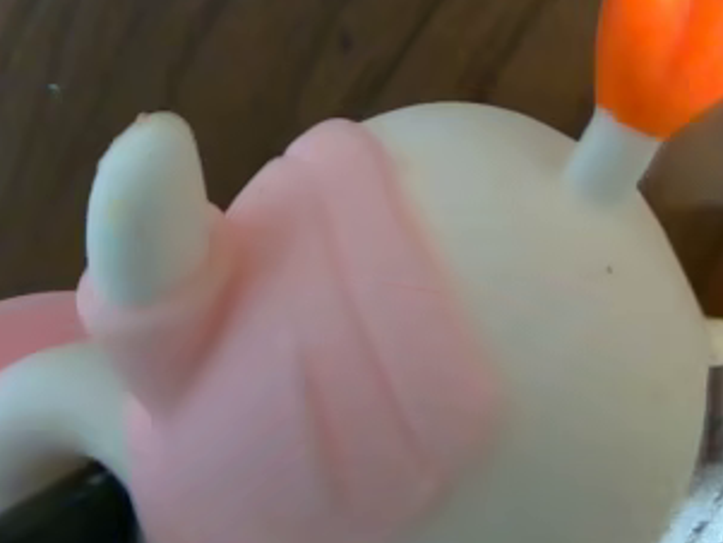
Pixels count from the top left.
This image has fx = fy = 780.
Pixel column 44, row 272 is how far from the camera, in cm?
12.4 centimetres

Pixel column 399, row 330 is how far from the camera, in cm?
7.0 centimetres

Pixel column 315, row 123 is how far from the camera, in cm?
10.9 centimetres

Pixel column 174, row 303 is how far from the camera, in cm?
7.2 centimetres

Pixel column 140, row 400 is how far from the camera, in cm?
7.7 centimetres

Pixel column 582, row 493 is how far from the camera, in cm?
7.2 centimetres

